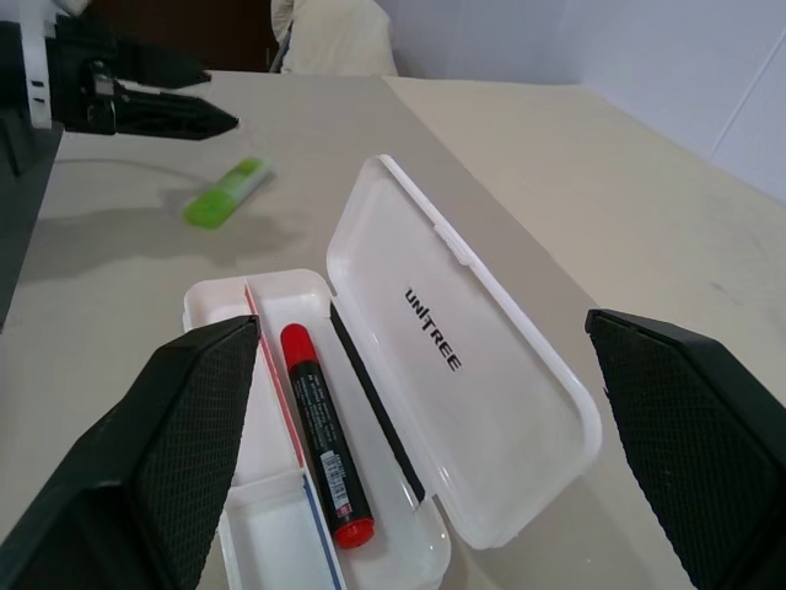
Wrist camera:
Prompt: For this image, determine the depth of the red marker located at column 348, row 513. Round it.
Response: 0.20 metres

